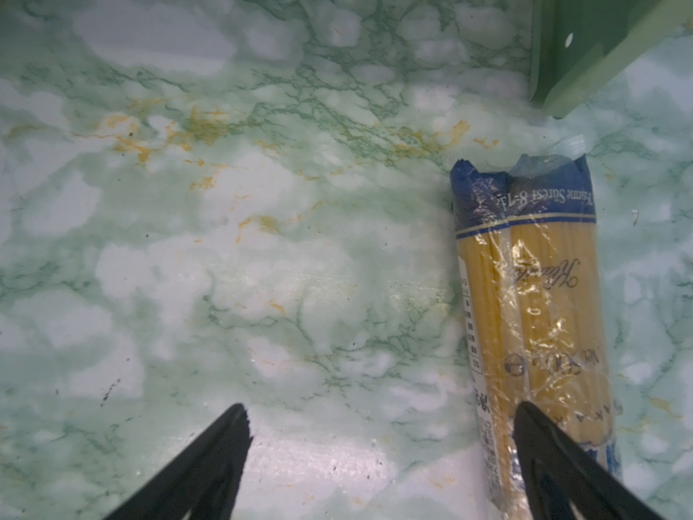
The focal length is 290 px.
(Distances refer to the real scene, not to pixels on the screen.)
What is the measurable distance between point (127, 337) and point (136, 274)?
1.20 inches

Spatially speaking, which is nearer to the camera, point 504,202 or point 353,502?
point 504,202

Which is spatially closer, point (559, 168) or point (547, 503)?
point (547, 503)

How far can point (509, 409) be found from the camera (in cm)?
12.3

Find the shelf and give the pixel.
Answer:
(572,54)

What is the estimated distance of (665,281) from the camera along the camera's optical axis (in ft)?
0.476

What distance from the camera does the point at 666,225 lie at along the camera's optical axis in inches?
5.74

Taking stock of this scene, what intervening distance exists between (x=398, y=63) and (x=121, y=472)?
0.808ft

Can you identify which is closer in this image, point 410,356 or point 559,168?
point 559,168

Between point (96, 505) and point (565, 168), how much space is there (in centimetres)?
27.0

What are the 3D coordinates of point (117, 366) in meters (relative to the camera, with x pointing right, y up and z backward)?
(-0.115, -0.050, -0.163)

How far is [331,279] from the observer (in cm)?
15.7

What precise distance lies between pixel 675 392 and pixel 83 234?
328 mm

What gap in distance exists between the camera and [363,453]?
0.153 meters

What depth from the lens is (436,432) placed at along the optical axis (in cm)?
15.1

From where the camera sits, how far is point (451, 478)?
15.0 centimetres

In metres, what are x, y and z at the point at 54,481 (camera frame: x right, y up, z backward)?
(-0.141, -0.101, -0.163)

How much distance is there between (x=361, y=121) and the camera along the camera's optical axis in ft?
0.523
